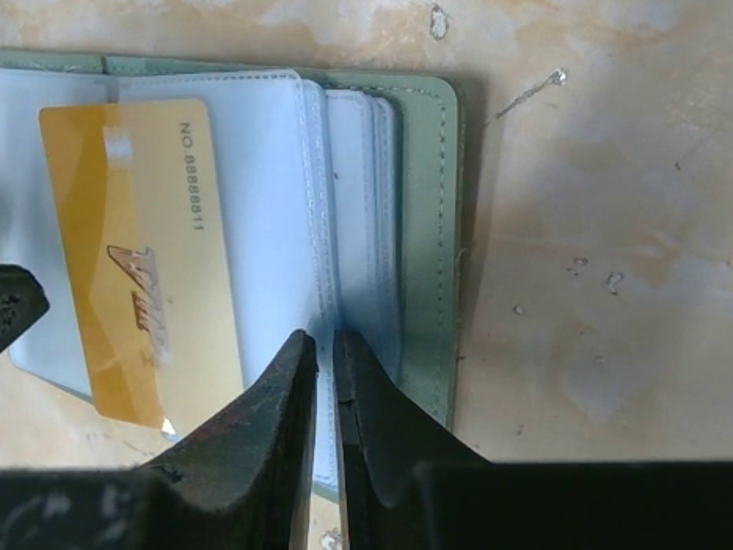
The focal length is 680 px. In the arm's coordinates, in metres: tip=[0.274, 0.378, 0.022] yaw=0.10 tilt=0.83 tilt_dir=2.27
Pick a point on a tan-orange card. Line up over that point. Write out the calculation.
Tan-orange card: at (131, 156)
Where the gripper would land: (327, 341)
Gap right in the picture ≈ -0.048 m
Gap up in the picture ≈ 0.038 m
Picture right, in the arm's axes = (cos(yaw), sin(yaw)) = (cos(0.10), sin(0.10)) = (0.995, 0.100)
Picture up, in the arm's axes = (-sin(yaw), cos(yaw)) = (-0.100, 0.995)
Move = gap right × picture right + gap up × picture up = -0.048 × (0.995, 0.100) + 0.038 × (-0.100, 0.995) = (-0.052, 0.033) m
New position = tip + move = (0.274, 0.378) + (-0.052, 0.033) = (0.222, 0.411) m
Distance to move = √((-0.052)² + 0.033²) = 0.062 m
Lined up to begin with (within 0.02 m)? 0.062 ≥ 0.02, so no
